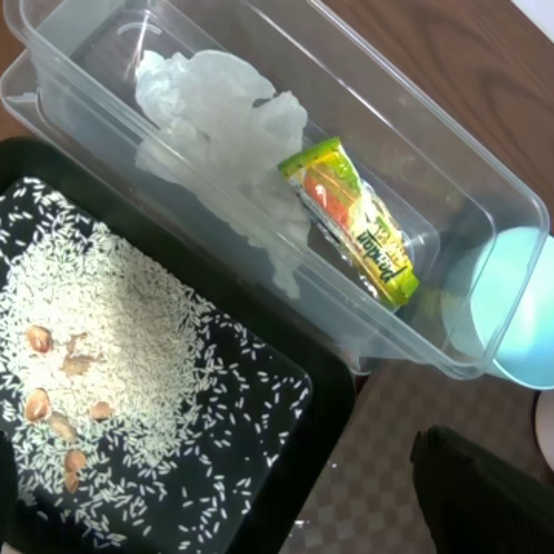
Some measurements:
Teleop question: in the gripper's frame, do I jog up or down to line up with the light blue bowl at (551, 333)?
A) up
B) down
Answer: B) down
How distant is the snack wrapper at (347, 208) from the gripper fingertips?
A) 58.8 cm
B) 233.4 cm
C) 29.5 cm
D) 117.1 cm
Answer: C) 29.5 cm
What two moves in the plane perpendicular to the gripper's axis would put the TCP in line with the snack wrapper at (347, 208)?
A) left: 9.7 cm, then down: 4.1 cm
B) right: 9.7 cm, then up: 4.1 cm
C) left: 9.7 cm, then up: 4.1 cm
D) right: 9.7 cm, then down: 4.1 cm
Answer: D) right: 9.7 cm, then down: 4.1 cm
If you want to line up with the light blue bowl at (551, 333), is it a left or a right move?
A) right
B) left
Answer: A) right
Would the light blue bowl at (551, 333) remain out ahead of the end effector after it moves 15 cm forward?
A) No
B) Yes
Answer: B) Yes
